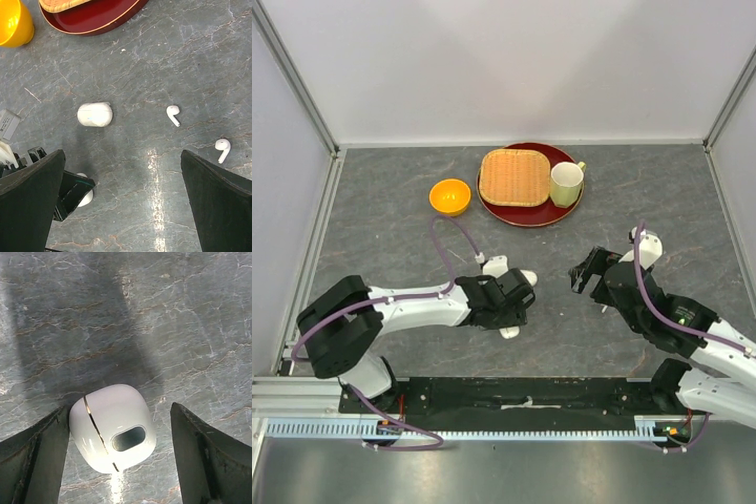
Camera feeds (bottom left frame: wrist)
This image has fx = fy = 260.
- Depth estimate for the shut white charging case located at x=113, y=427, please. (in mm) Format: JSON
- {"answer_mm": 129}
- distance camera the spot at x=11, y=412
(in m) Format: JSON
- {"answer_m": 0.143}
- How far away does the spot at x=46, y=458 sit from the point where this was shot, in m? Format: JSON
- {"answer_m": 0.103}
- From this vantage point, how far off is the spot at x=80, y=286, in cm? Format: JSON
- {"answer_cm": 12.4}
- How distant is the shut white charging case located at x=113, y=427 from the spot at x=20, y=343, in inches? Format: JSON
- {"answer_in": 2.5}
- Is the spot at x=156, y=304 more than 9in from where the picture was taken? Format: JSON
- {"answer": false}
